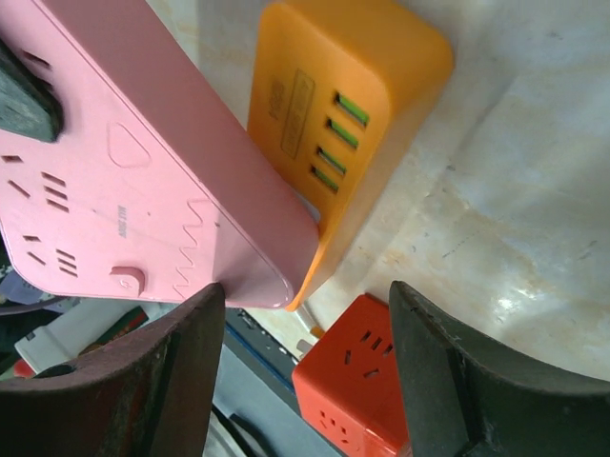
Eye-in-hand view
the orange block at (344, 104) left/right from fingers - 1.1 cm right
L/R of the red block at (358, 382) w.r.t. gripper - Right
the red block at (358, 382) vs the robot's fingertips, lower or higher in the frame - Lower
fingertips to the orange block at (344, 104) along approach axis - 1.8 cm
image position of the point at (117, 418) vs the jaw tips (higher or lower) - Lower
